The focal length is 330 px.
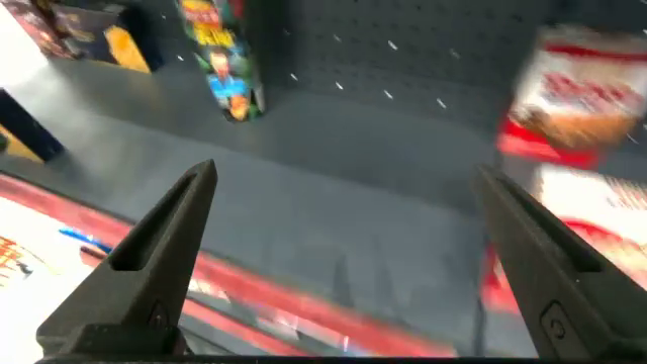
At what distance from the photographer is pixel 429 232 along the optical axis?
357 mm

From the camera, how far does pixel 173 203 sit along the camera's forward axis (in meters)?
0.10

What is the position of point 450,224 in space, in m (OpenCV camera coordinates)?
(0.139, 0.047, 0.359)

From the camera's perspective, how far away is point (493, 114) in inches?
16.98

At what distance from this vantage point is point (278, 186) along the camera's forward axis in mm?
404

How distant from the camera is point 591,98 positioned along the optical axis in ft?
1.11

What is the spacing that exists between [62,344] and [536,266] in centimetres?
10.7

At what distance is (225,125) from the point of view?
469mm

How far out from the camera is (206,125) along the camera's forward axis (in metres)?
0.47

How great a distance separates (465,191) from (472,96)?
0.428 ft

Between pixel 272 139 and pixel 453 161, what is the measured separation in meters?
0.23

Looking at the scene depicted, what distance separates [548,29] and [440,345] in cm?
33.4

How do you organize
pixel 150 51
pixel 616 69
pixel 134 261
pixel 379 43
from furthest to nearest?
pixel 150 51, pixel 379 43, pixel 616 69, pixel 134 261

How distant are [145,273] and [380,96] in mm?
435

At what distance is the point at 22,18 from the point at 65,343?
0.74m

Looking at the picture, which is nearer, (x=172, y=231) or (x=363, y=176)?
(x=172, y=231)

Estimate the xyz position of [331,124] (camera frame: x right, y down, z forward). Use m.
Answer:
(0.012, -0.079, 0.458)

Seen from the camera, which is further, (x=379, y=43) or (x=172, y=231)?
(x=379, y=43)

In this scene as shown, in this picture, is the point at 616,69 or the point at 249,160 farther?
the point at 249,160

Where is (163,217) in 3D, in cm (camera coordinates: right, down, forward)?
(-4.6, 1.0, 9.5)

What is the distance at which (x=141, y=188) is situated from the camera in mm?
415

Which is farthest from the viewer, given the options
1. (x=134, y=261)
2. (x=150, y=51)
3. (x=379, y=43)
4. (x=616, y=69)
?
(x=150, y=51)

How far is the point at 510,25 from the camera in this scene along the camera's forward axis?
349mm
